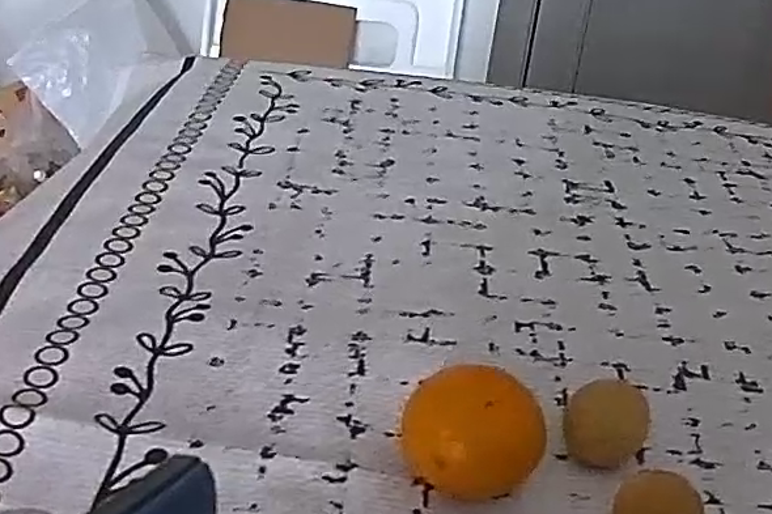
width (the small orange fruit at x=467, y=423): 40 millimeters
depth to the small orange fruit at x=467, y=423: 253 millimeters
